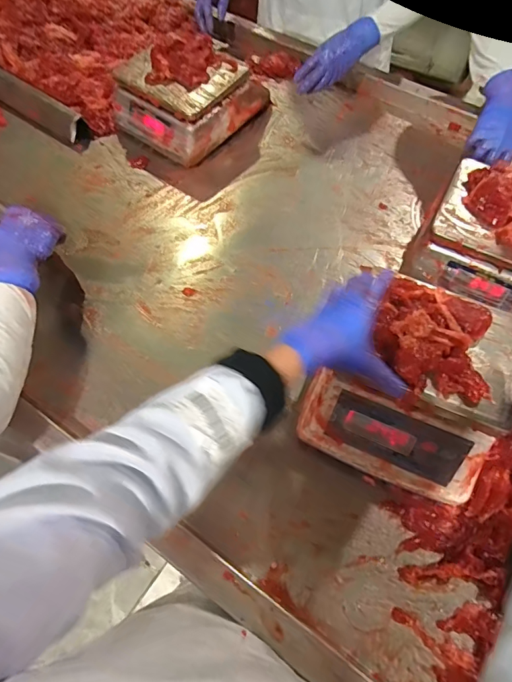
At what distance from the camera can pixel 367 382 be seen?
20.09 inches

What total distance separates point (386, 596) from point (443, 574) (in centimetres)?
7.6

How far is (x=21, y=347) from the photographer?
21.02 inches

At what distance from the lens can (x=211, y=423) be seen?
362 millimetres

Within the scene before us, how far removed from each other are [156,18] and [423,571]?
126.7 centimetres

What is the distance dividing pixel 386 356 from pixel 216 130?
0.623 m

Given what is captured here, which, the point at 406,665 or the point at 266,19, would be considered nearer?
the point at 406,665

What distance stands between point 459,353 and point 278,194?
1.669ft

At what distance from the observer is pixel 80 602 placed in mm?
261

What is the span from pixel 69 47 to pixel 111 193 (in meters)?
0.445

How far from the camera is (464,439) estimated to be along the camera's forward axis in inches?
19.83

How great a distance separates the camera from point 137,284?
75.3 centimetres

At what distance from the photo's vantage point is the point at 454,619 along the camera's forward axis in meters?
0.512

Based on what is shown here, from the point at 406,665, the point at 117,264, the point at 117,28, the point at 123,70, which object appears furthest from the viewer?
the point at 117,28

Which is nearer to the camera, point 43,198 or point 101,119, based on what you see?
point 43,198

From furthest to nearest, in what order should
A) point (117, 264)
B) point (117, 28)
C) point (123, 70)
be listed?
point (117, 28), point (123, 70), point (117, 264)

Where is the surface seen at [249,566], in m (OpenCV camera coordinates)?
(-0.009, 0.277, 0.529)

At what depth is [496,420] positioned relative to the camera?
1.591 ft

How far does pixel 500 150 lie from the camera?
30.69 inches

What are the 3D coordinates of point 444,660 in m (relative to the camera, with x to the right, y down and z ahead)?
(0.214, 0.364, 0.490)

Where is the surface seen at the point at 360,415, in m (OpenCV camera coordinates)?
(0.131, 0.094, 0.540)

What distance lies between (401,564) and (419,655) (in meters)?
0.093

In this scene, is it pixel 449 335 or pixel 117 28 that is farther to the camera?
pixel 117 28
